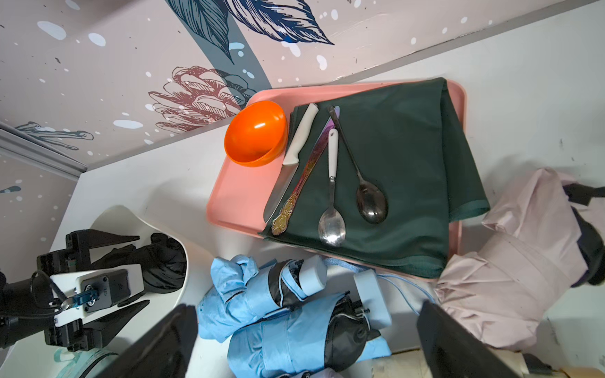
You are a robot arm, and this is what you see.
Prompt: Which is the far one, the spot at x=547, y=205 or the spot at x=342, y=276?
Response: the spot at x=342, y=276

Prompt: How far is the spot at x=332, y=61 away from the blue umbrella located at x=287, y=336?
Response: approx. 42.7 centimetres

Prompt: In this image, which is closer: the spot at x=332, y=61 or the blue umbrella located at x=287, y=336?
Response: the blue umbrella located at x=287, y=336

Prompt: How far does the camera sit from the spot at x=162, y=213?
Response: approx. 46.9 centimetres

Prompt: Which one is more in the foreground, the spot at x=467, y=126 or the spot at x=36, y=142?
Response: the spot at x=467, y=126

